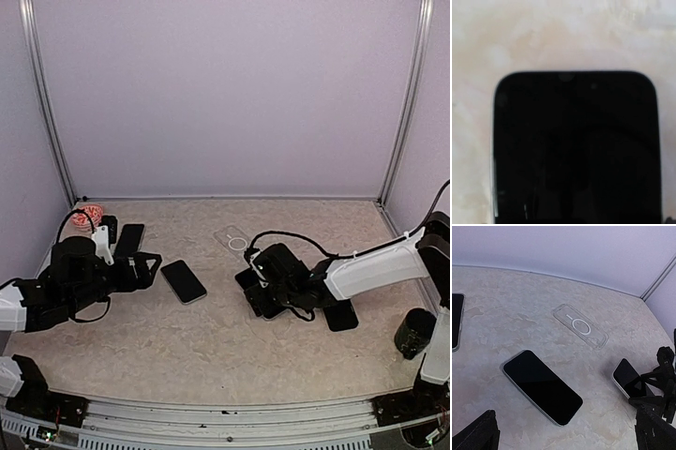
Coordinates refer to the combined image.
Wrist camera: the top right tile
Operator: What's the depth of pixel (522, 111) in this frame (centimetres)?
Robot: 9.2 cm.
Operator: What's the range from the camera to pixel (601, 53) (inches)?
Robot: 5.8 in.
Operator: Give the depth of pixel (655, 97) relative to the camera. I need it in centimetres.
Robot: 9.4 cm.
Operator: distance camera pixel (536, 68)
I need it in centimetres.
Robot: 14.0 cm.
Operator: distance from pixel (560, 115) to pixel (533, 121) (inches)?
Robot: 0.4 in.
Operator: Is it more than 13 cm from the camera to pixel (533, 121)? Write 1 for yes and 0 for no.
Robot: 0
